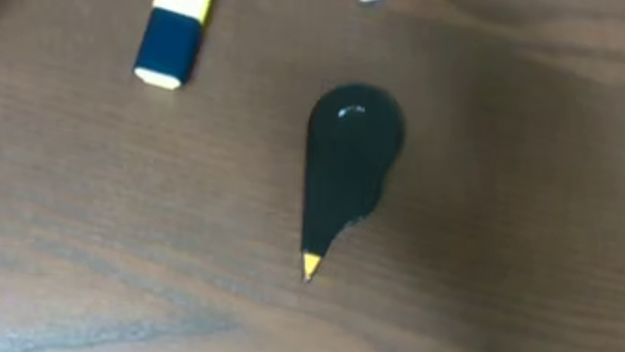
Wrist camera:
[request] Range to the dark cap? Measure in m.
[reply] 0.288 metres
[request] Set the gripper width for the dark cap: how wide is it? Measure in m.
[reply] 0.025 metres
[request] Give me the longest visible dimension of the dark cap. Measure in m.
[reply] 0.036 metres
